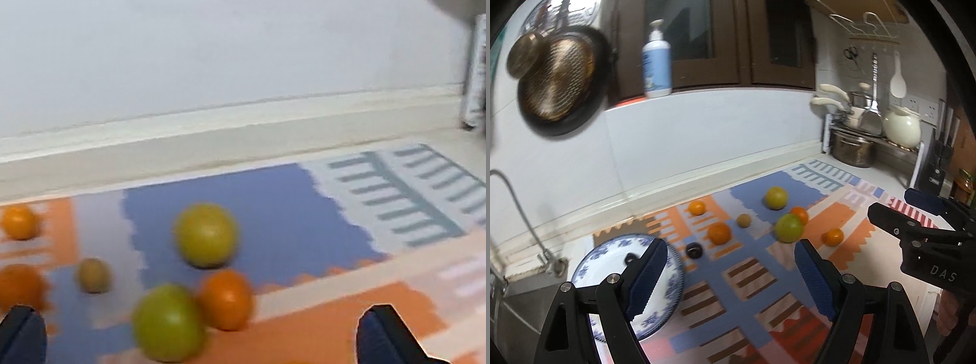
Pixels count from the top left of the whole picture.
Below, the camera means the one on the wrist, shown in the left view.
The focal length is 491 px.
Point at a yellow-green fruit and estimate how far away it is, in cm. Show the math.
Pixel: (207, 234)
Edge pixels: (173, 236), (238, 236)
Size in the image = 238 - 173 = 65 px
True size ≈ 4.9 cm
Distance from the camera = focal length × true size / size in the image = 491 × 4.9 / 65 = 37.0 cm
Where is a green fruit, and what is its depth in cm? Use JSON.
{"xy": [169, 322], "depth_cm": 27.5}
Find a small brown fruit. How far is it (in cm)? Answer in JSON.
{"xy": [95, 274], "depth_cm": 34.7}
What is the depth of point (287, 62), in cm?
52.1
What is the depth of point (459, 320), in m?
0.31
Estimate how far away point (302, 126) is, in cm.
54.2
